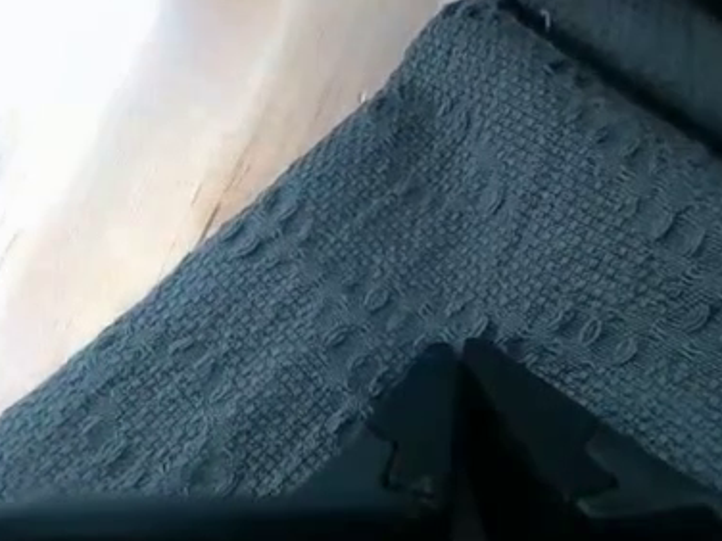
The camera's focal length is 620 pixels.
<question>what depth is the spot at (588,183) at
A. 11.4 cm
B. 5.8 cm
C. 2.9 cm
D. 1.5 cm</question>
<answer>A.</answer>
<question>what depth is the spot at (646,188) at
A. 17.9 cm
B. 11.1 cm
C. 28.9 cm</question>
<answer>B.</answer>
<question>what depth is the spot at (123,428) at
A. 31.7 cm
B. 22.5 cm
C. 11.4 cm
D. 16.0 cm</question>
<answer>C.</answer>
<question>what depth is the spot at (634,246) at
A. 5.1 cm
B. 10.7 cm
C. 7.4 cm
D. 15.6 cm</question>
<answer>B.</answer>
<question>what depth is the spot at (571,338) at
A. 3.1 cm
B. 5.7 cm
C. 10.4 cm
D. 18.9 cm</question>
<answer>C.</answer>
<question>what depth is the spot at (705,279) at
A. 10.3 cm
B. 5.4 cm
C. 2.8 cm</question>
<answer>A.</answer>
